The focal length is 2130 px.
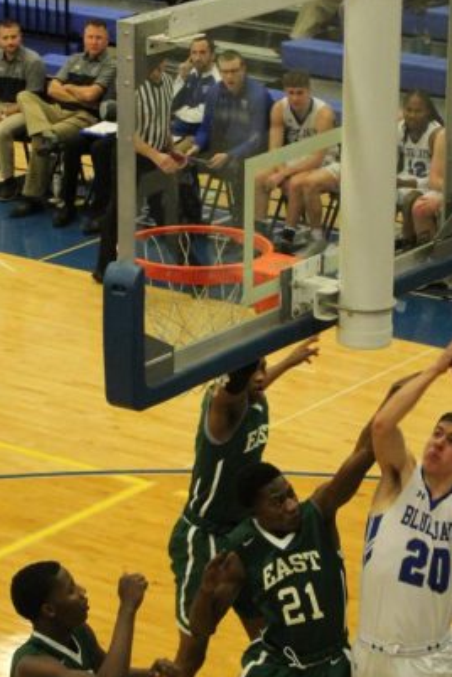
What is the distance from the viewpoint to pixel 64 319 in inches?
514

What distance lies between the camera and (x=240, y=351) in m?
6.64

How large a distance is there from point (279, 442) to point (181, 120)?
4881 millimetres

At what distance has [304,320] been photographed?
22.3 ft

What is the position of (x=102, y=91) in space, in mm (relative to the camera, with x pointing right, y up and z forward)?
(-871, 1733, 15040)

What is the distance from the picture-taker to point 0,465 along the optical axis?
35.5 feet

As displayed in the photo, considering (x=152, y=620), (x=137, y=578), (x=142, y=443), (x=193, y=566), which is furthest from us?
(x=142, y=443)

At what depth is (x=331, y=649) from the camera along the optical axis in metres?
6.60

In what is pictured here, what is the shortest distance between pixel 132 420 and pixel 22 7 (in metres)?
7.63

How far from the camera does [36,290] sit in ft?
44.6

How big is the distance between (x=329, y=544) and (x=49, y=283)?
24.3 ft

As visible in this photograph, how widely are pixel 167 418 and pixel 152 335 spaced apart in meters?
5.25

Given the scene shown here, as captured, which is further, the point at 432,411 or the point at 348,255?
the point at 432,411

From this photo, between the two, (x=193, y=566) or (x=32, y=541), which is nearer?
(x=193, y=566)

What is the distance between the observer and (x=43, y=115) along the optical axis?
1504cm

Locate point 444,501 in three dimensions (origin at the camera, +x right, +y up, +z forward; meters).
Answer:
(0.67, -0.50, 6.55)

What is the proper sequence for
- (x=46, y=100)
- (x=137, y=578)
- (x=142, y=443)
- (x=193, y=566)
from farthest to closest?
1. (x=46, y=100)
2. (x=142, y=443)
3. (x=193, y=566)
4. (x=137, y=578)

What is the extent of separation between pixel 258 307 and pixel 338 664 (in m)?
1.15

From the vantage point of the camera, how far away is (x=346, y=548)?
9.95m

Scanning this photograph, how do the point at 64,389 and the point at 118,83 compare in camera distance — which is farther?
the point at 64,389

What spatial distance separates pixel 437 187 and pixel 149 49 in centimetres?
184

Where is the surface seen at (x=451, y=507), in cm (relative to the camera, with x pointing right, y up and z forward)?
(69, -52, 654)

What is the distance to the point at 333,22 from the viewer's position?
6531 millimetres
